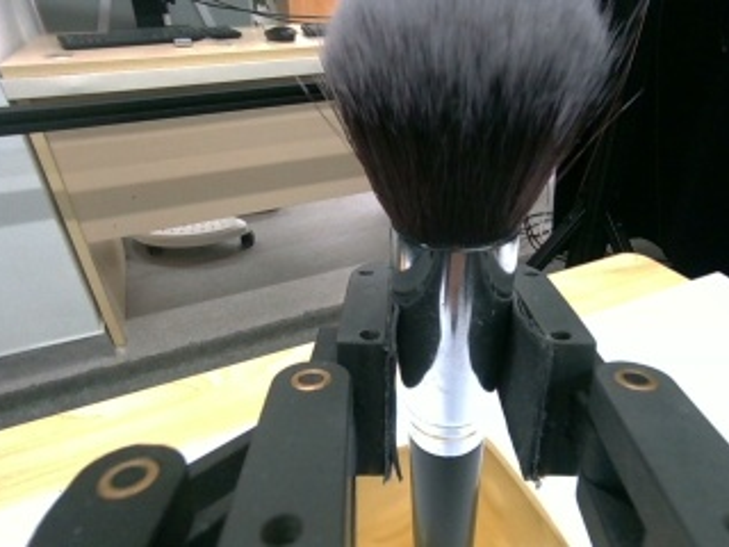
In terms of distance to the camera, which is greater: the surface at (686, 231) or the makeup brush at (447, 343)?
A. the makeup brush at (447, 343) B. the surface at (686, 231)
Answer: B
